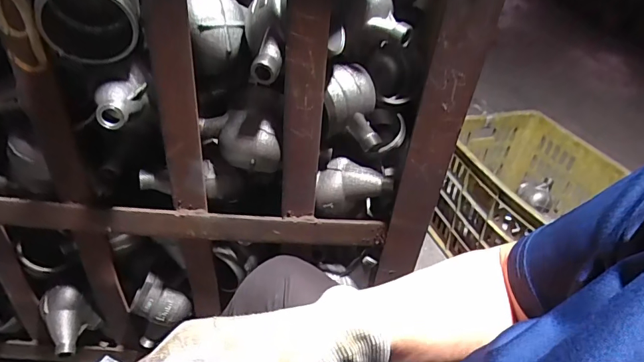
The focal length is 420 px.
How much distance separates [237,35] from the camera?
441mm

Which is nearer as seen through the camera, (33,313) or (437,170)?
(437,170)

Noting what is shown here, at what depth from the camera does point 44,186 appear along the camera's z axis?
0.51 m

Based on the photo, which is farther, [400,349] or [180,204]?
[180,204]

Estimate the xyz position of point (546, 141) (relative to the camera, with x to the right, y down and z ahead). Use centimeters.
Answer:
(62.8, -10.8, 118.1)

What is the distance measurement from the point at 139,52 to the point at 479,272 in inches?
14.61

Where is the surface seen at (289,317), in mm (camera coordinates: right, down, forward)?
(-20, 83, 251)

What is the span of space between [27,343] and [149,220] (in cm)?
38.0

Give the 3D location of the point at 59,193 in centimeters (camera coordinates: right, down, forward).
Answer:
(-31.5, 1.6, 51.2)

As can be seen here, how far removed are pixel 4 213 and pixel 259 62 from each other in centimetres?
37.6

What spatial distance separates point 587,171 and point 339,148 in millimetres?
876

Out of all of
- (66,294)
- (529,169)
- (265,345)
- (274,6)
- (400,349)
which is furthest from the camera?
(529,169)

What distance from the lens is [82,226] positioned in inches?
20.72

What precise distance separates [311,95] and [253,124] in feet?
0.24

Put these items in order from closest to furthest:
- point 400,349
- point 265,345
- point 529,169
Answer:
1. point 265,345
2. point 400,349
3. point 529,169

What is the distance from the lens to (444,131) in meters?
0.43

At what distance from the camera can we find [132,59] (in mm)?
413

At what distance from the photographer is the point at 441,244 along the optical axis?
1.13 meters

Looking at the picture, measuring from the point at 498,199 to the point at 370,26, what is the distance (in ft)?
1.92

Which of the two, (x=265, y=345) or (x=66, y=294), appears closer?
(x=265, y=345)

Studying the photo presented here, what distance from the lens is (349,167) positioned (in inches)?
20.06

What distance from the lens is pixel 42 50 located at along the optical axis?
41.0 cm

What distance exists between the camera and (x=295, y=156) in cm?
47.4
